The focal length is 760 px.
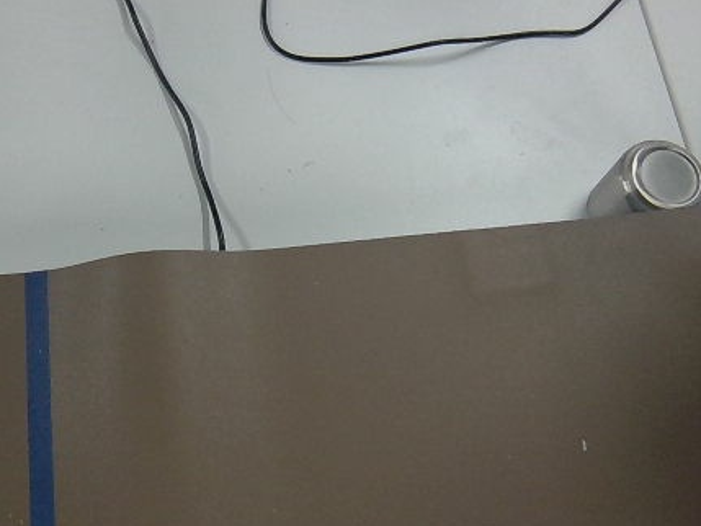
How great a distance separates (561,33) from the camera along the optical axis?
56.3 cm

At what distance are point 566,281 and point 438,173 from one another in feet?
0.525

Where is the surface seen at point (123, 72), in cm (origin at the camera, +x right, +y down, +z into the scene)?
(-15.2, -12.7, 51.1)

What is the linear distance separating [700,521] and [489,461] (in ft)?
0.323

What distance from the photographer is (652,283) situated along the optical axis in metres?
0.376

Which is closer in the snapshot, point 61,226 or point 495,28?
point 61,226

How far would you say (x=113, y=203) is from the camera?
1.559 ft

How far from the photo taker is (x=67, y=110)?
496 millimetres

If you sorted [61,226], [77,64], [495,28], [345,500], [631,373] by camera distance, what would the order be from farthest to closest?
[495,28] → [77,64] → [61,226] → [631,373] → [345,500]

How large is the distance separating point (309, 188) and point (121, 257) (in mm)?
173

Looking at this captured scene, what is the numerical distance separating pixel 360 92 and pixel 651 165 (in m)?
0.194

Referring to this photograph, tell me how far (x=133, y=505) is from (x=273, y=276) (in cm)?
11.8

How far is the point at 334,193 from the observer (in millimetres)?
495

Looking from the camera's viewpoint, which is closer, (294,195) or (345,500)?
(345,500)

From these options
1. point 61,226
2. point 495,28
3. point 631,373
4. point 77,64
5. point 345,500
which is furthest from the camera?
point 495,28

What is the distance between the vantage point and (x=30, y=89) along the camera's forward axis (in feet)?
1.636

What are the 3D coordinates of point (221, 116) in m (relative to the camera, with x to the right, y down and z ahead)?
(-0.086, -0.097, 0.507)

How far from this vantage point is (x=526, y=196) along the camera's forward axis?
0.510m

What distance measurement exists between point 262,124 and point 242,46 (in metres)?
0.063

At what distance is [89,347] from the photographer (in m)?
0.334

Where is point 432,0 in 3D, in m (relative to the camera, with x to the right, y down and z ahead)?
(0.059, -0.190, 0.561)

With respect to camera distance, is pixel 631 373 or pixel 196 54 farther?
pixel 196 54

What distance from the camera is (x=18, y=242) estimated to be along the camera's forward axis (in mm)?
459
